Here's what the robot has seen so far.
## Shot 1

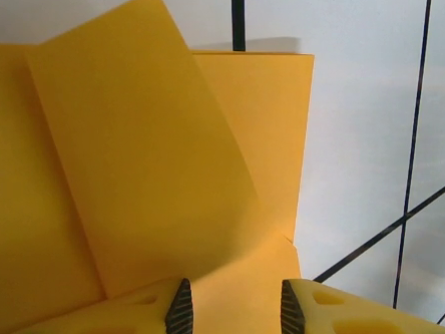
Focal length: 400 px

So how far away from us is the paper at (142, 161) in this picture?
75 mm.
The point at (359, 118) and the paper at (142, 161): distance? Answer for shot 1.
85 mm.
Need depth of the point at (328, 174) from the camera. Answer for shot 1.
127 mm.
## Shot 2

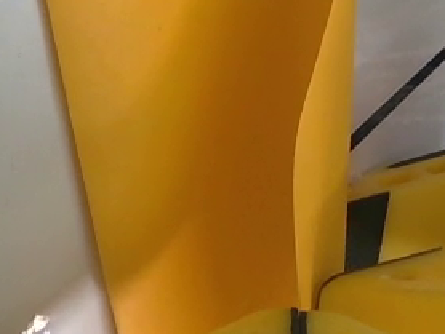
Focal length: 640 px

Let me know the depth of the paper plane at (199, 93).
115 mm.
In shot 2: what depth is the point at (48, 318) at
102 mm.
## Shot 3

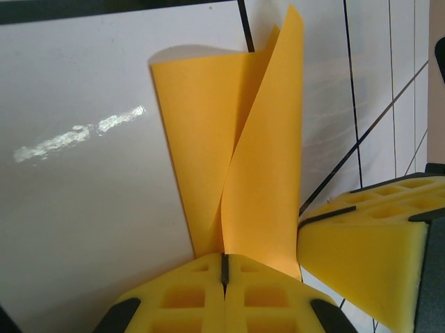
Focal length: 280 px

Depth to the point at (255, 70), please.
98 mm.
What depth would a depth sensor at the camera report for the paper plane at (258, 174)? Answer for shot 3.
98 mm.
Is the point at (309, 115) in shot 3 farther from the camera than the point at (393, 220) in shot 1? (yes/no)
No.
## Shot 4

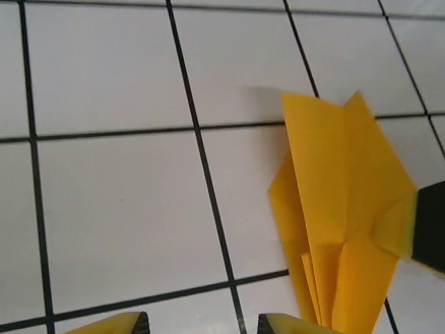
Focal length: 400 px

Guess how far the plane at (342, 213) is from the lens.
263 mm.
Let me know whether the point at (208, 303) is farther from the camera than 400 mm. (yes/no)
No.
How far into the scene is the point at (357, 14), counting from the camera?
359 mm.
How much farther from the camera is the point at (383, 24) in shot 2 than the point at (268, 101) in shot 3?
69 mm.
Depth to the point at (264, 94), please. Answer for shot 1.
96 mm.
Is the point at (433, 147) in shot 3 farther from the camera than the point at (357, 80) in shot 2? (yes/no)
Yes.
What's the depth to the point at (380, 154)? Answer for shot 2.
172 mm.
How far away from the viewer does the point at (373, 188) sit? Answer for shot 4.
259 mm.
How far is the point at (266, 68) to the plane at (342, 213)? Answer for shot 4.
119 mm.
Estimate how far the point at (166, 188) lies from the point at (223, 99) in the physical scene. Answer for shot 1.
24 mm.
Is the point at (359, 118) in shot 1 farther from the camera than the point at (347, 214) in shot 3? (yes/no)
Yes.
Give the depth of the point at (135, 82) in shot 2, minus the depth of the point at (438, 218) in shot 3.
31 mm.
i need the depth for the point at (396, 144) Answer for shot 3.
279 mm.
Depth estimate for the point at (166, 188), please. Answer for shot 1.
79 mm.
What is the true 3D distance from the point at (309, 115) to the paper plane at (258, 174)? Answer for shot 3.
60 mm.
